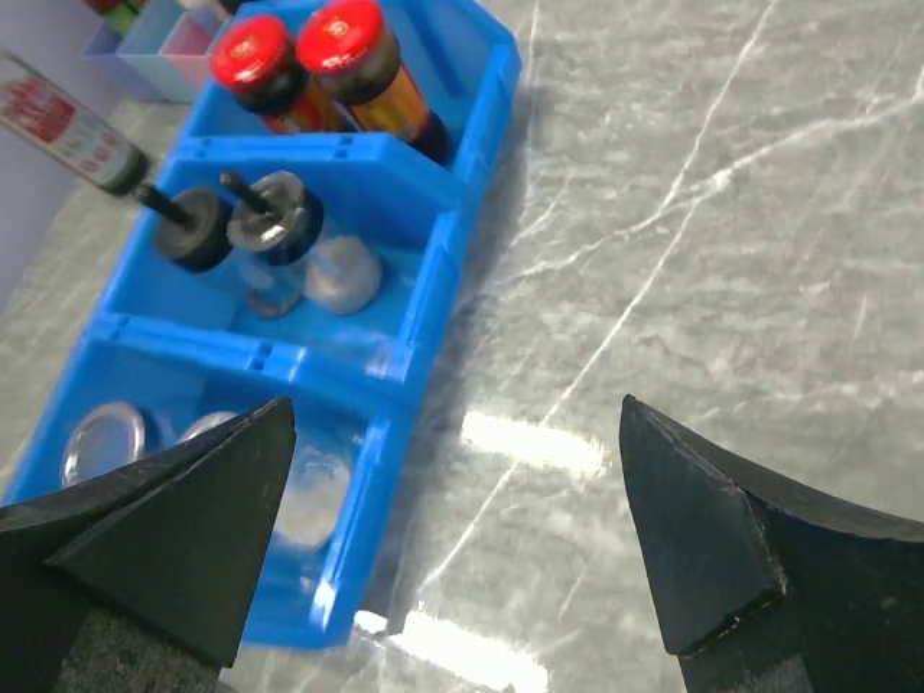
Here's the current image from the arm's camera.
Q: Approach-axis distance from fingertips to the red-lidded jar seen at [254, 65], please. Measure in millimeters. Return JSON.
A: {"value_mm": 330}
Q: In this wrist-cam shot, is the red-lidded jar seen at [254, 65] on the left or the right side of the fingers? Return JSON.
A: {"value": "left"}
